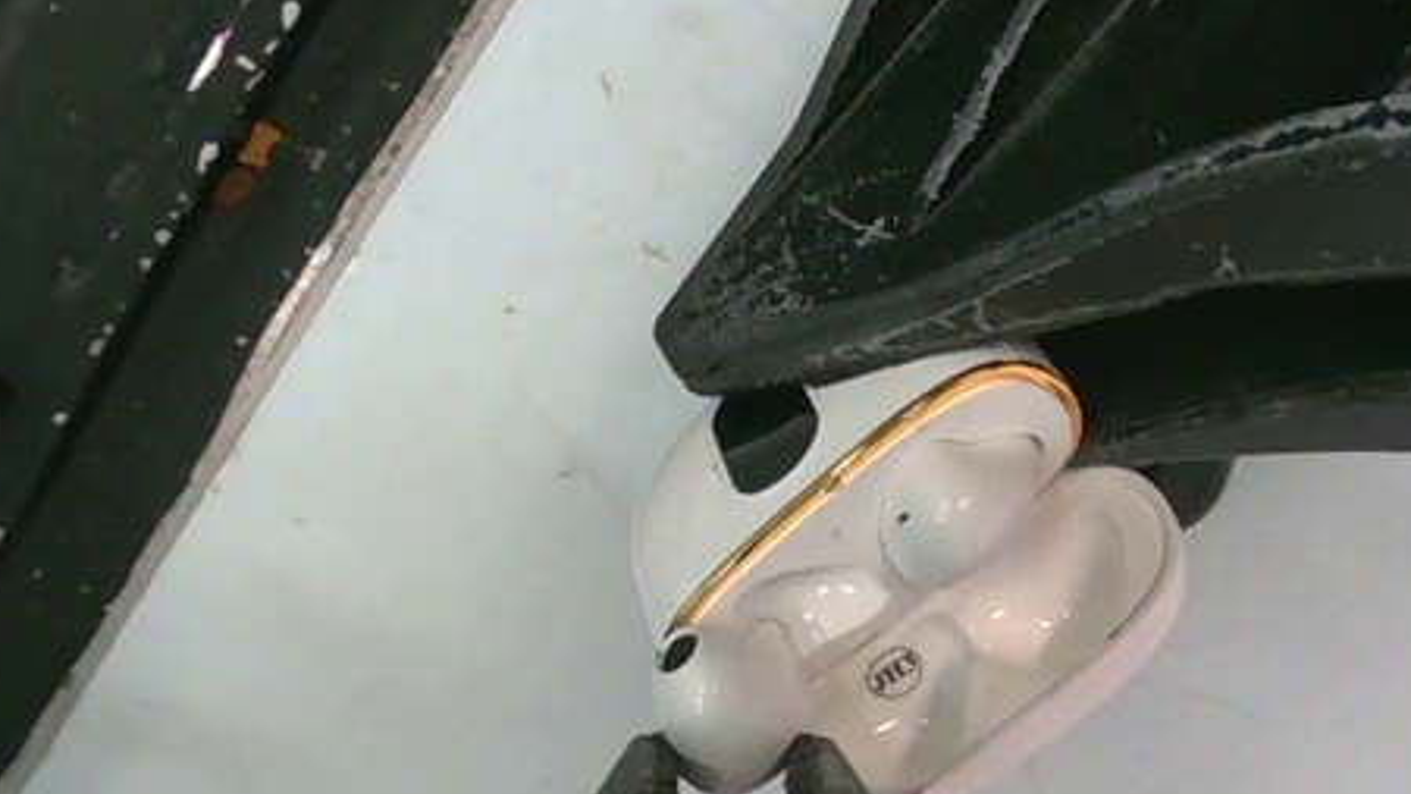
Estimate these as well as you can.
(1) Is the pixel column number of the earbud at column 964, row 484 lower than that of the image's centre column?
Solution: no
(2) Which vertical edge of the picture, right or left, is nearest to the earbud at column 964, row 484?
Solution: right
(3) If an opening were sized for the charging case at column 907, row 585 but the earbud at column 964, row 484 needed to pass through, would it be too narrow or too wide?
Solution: too wide
